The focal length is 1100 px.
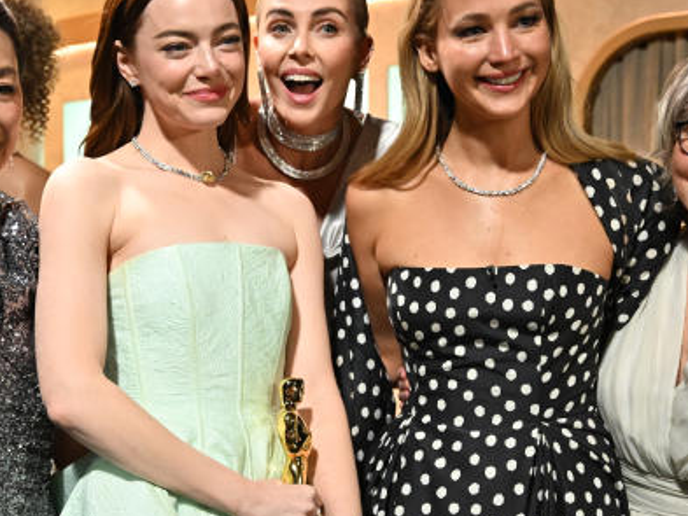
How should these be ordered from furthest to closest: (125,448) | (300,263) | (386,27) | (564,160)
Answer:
1. (386,27)
2. (564,160)
3. (300,263)
4. (125,448)

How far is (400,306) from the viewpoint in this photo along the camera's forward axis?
6.85 ft

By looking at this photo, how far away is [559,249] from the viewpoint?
212 centimetres

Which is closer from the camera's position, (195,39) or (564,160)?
(195,39)

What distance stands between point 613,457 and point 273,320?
79cm

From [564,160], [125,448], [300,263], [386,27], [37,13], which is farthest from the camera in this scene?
[386,27]

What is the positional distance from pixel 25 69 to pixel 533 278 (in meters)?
1.08

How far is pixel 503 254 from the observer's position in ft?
6.92

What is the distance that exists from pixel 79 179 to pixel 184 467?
1.55 feet

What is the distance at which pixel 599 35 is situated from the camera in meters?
8.33

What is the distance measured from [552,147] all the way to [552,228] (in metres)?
0.18

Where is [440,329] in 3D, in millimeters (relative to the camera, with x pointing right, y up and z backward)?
(171, -133, -2060)

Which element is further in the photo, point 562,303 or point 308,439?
point 562,303

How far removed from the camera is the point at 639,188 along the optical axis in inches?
88.2

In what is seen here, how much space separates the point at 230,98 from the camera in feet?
5.88

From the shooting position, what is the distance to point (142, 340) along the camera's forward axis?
5.54ft

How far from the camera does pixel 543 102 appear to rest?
224 cm

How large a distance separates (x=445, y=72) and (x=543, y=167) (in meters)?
0.26

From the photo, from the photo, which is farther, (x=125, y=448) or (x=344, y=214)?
(x=344, y=214)

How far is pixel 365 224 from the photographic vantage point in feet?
7.29

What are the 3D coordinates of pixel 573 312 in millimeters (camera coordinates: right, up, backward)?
(407, -102, -2084)

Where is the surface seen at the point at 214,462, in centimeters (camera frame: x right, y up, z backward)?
(-19, -30, -161)

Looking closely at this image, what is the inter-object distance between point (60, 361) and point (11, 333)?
0.27 metres
